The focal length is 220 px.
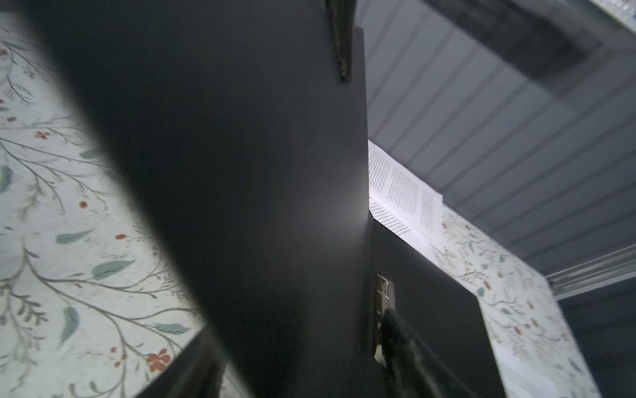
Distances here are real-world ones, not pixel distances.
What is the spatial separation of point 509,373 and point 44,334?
1.753ft

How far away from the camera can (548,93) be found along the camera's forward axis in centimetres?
41.7

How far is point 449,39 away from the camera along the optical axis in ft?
1.43

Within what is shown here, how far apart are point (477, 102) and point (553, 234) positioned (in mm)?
368

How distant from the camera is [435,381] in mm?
60

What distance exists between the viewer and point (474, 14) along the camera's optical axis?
400mm

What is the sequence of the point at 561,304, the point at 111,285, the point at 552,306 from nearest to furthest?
the point at 111,285 → the point at 552,306 → the point at 561,304

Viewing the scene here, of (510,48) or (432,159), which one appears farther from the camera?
(432,159)

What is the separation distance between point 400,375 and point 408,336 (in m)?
0.01

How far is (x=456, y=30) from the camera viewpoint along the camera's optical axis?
42.5cm

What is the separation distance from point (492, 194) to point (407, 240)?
31.5 cm

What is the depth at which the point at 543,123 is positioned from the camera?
1.453ft

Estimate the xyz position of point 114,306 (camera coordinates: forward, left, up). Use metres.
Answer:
(0.186, 0.160, -0.088)

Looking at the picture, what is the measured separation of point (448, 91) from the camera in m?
0.48

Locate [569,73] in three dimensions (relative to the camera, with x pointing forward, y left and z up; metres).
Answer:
(0.390, -0.462, 0.196)

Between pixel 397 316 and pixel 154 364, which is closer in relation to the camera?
pixel 397 316

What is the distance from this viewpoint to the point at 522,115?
45.0cm
